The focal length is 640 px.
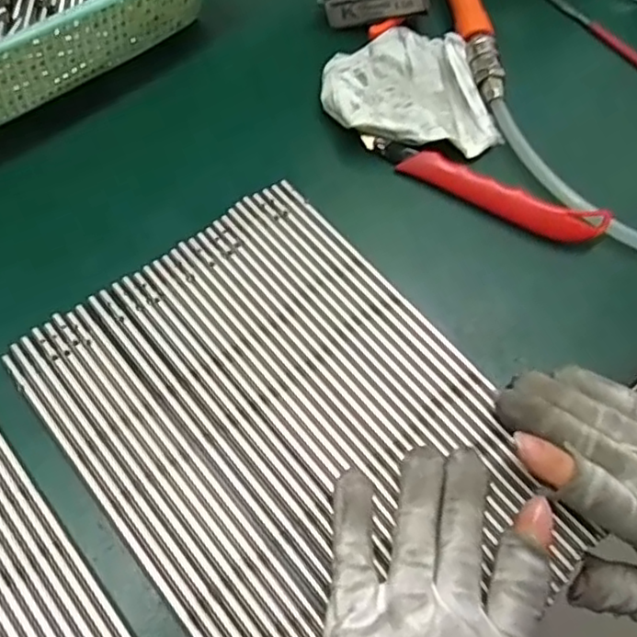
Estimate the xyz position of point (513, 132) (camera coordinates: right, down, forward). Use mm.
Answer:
(121, -116, 395)

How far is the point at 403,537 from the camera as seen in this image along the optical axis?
286 mm

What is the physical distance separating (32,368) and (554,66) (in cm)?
44.6

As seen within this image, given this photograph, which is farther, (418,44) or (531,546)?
(418,44)

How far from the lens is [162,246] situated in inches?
14.11

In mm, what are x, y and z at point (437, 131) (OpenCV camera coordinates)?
(71, -112, 381)

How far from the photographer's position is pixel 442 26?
1.491 ft

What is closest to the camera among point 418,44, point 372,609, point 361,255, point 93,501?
point 372,609

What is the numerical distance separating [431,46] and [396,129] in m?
0.090

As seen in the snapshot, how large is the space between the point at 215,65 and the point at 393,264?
0.195 m

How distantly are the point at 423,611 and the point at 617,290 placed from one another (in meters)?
0.214

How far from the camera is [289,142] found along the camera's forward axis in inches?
15.65

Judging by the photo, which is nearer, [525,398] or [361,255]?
[525,398]

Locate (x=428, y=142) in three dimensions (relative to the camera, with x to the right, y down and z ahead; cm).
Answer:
(6.6, -10.6, 38.1)

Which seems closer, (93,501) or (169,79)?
(93,501)

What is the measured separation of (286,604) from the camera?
28.8cm

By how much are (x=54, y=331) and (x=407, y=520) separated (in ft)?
0.654

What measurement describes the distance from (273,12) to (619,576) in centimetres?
41.0

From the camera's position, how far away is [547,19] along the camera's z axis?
486 mm

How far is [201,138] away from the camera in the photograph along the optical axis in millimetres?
402

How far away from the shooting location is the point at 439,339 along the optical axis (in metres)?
0.344

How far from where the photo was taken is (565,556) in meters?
0.303

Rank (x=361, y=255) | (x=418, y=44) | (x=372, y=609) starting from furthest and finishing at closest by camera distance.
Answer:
(x=418, y=44), (x=361, y=255), (x=372, y=609)
